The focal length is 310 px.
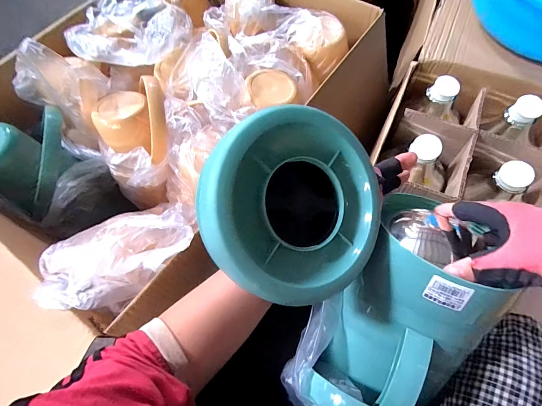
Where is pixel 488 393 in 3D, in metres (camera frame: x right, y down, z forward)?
(0.224, 0.196, 0.301)

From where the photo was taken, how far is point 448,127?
53.1 centimetres

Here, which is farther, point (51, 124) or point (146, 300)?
point (51, 124)

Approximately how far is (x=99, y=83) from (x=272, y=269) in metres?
0.48

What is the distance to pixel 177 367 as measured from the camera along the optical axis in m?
0.28

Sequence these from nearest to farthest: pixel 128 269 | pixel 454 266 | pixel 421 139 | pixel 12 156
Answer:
pixel 454 266, pixel 128 269, pixel 421 139, pixel 12 156

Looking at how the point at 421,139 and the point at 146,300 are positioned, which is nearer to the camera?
the point at 146,300

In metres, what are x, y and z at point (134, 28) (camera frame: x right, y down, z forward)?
(-0.255, -0.328, 0.592)

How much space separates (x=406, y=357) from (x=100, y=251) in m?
0.33

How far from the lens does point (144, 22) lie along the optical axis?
0.60 m

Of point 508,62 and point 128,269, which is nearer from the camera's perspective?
point 128,269

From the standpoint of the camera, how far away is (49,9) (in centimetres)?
132.4

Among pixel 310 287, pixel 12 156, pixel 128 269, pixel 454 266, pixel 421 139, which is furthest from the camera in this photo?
pixel 12 156

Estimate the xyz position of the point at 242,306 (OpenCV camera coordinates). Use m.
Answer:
(-0.027, 0.101, 0.302)

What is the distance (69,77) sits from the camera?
477 mm

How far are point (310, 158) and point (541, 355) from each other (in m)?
0.33

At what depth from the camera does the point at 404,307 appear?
0.27m

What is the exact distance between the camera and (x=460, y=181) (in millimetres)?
469

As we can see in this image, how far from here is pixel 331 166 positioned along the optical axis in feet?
0.83

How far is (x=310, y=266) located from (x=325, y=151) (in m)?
0.09

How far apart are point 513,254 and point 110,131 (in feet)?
1.86

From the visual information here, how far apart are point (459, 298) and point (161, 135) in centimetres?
45.6

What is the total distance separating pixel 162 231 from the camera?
39.1 cm
